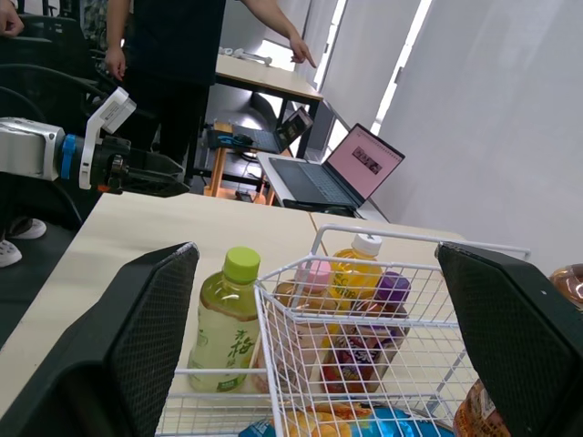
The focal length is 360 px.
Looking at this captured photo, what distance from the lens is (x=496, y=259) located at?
79 mm

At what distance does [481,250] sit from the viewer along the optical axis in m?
0.088

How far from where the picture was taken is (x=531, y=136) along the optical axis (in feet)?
2.682

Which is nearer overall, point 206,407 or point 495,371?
point 495,371

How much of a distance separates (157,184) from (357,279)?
258mm

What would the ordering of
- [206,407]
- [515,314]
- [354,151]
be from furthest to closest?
[354,151] → [206,407] → [515,314]

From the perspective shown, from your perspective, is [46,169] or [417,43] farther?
[417,43]

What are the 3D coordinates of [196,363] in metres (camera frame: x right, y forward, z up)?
(-0.096, 0.355, -0.141)

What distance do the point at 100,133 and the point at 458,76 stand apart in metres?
1.026

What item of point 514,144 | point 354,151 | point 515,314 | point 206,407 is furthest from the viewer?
point 354,151

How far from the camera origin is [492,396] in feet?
0.256

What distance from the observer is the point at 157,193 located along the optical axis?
0.433m

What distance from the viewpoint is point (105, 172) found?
395 millimetres

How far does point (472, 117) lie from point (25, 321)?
1.070 m

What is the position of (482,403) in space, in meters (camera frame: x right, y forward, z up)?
(0.105, 0.195, -0.100)

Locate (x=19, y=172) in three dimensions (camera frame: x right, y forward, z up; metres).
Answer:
(-0.291, 0.377, 0.053)

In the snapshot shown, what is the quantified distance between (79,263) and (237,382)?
28.2cm

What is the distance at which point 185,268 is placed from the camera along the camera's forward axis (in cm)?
9.3

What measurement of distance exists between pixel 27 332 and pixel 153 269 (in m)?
0.416

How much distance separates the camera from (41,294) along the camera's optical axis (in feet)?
1.409

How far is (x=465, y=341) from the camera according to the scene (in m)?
0.090

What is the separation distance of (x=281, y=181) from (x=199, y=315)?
822 mm

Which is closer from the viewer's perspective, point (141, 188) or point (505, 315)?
point (505, 315)
